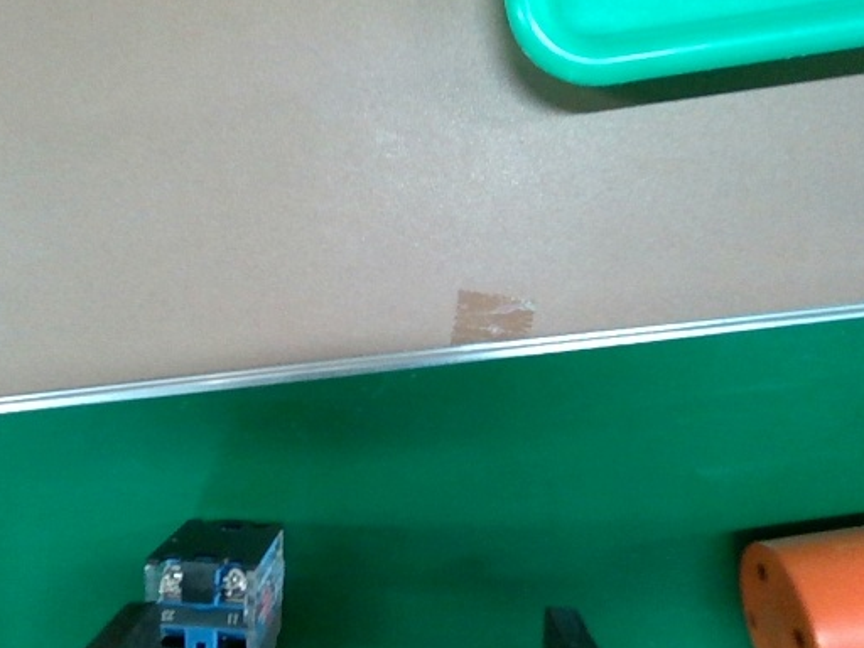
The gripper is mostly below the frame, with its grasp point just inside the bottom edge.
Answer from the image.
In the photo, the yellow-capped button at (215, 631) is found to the left of the gripper.
